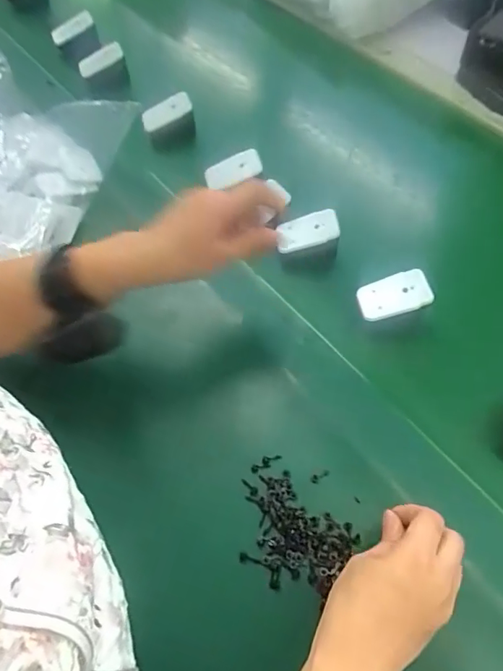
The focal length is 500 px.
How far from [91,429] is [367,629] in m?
0.273

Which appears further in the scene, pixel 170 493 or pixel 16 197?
pixel 16 197

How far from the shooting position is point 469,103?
65.6 cm

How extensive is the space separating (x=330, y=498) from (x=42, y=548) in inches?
9.60

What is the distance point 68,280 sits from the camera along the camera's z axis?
392mm

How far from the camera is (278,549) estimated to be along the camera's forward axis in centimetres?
39.9

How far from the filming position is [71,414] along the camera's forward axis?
44.0 centimetres

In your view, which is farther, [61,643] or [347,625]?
[347,625]

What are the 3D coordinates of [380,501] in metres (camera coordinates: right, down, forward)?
(0.109, 0.140, 0.418)

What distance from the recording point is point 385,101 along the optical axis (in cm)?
71.6

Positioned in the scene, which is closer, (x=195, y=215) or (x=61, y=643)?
(x=61, y=643)

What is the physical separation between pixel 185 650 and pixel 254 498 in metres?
0.126

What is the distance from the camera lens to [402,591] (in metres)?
0.299

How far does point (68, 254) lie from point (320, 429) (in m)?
0.260

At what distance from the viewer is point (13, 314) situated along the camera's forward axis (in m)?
0.394

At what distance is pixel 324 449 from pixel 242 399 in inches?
3.46

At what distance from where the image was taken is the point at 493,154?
64.8cm

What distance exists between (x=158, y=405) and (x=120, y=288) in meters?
0.122

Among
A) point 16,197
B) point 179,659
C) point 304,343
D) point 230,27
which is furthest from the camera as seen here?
point 230,27

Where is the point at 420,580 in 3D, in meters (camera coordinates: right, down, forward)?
(0.103, 0.149, 0.302)

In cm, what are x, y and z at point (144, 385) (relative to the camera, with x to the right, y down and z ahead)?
(-10.1, 4.7, 46.9)

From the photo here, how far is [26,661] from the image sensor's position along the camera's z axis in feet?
0.665

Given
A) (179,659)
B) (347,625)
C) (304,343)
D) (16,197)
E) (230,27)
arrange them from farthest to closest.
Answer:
(230,27), (16,197), (304,343), (179,659), (347,625)
